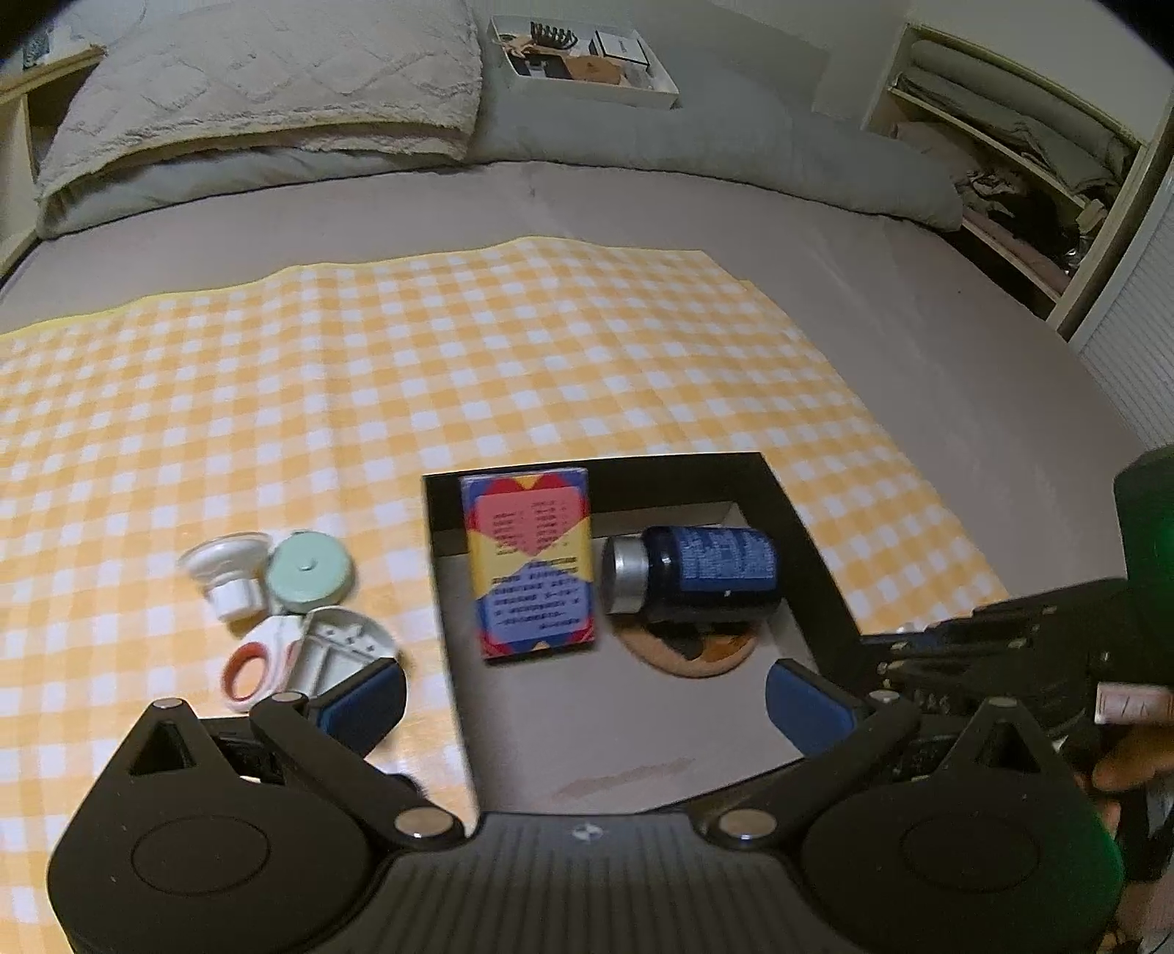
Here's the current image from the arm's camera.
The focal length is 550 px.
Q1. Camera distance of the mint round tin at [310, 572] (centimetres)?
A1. 27.3 cm

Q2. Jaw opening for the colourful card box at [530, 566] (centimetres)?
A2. 6.0 cm

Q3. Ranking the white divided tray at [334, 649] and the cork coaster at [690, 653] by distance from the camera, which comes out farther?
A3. the cork coaster

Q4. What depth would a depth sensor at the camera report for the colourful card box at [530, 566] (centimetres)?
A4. 26.5 cm

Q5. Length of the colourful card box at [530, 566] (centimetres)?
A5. 9.0 cm

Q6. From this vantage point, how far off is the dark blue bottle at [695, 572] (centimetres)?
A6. 26.5 cm

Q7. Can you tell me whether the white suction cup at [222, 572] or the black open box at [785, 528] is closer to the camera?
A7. the white suction cup

